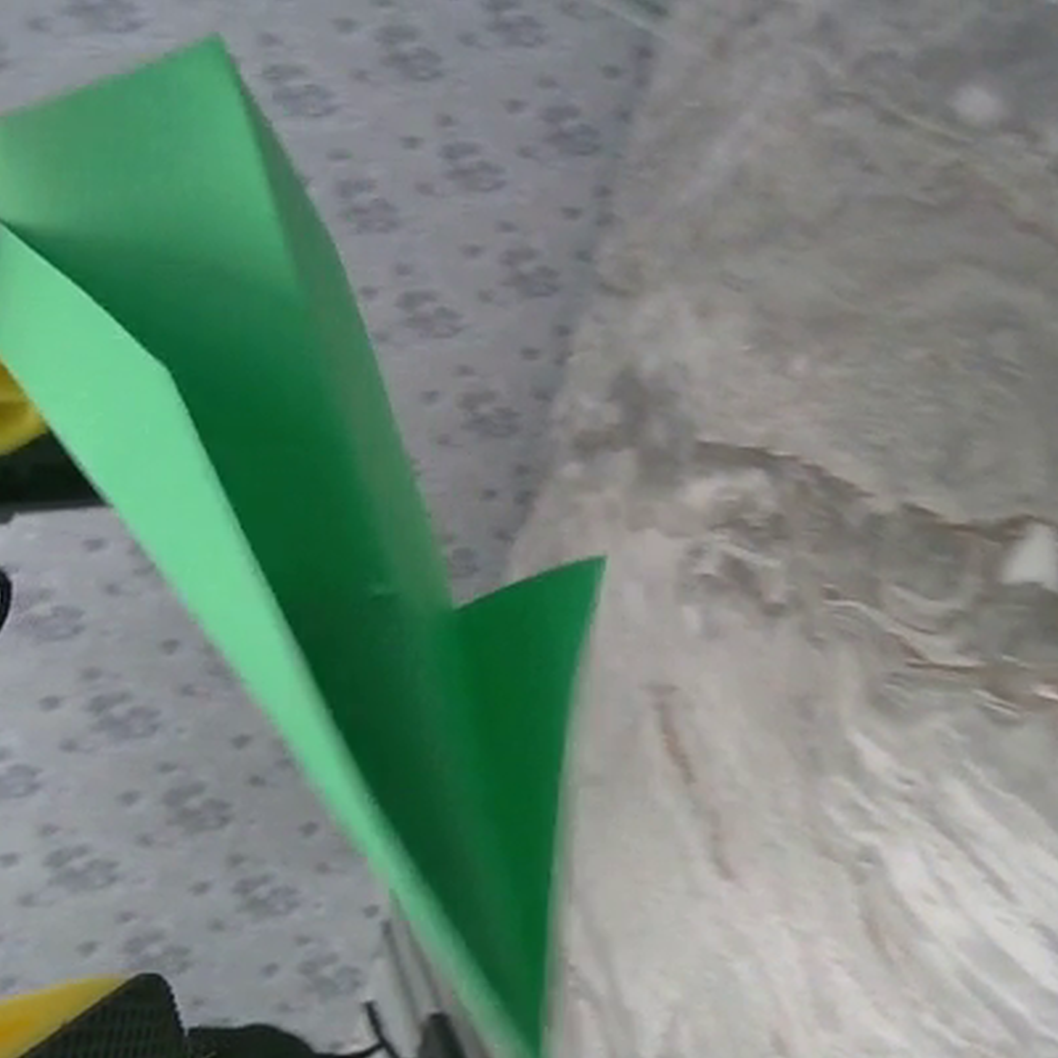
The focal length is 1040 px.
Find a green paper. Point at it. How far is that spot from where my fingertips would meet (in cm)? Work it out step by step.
Where the fingertips would meet: at (679, 1016), depth ≈ 9.3 cm
Green paper: at (167, 305), depth ≈ 17.2 cm
Ahead = object depth − fingertip depth = 17.2 − 9.3 = 7.9 cm
Right of the fingertips ≈ -8.5 cm
Down from the fingertips ≈ -8.9 cm
Distance = √(ahead² + right² + down²) = √(7.9² + (-8.5)² + (-8.9)²) = 14.6 cm
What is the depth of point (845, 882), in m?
0.313
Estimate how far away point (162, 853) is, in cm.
76.1
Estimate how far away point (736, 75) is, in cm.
58.0
